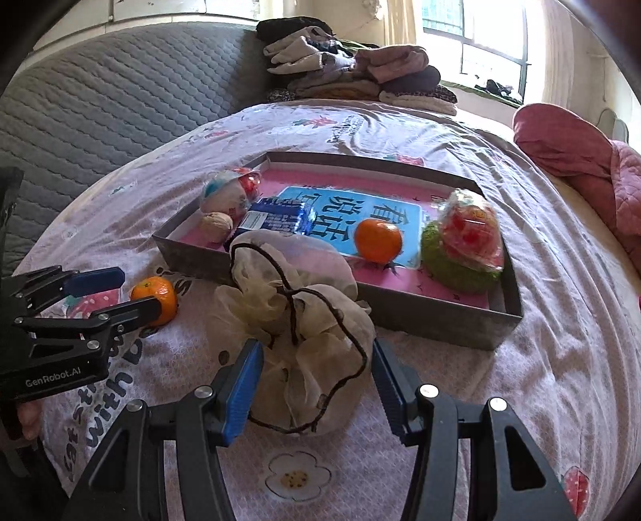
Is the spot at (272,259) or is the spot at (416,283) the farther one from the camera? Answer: The spot at (416,283)
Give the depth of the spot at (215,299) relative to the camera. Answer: About 4.6 inches
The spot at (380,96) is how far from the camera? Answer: About 35.7 inches
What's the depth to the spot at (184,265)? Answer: About 7.6 inches
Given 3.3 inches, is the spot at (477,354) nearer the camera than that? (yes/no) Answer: No
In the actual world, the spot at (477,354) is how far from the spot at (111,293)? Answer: About 12.2 inches
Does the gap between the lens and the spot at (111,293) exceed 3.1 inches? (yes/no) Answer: Yes
